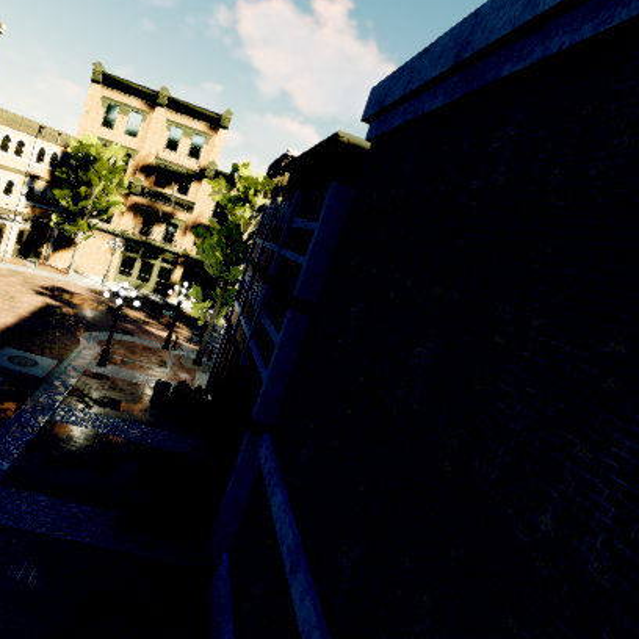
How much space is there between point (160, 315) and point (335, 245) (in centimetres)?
2630

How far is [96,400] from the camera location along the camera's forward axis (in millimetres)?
16874

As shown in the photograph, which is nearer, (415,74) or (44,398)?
(415,74)

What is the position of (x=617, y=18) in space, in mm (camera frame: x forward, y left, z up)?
(3813, -2155, 2217)

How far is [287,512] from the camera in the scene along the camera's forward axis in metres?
7.48

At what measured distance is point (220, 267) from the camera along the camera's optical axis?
75.4 feet

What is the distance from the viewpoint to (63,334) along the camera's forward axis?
886 inches

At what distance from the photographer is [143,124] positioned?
36371mm

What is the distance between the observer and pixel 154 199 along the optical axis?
36376mm

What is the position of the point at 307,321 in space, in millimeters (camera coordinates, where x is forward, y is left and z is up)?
(10661, 302, -24)

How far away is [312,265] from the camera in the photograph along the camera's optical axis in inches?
411

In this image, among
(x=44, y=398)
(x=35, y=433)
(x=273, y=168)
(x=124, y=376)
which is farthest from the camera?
(x=273, y=168)

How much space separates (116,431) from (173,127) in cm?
2897

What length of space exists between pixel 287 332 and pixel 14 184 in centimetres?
3129

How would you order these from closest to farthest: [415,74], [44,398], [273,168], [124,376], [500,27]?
[500,27], [415,74], [44,398], [124,376], [273,168]

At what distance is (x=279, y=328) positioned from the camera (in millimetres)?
11794

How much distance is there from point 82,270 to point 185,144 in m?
12.8

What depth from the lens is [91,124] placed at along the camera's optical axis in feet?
116

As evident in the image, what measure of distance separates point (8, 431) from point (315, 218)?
10.0 meters

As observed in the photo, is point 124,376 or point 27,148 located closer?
point 124,376

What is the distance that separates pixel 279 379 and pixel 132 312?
2355 cm

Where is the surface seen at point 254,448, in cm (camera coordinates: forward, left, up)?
(1097, 147, -278)
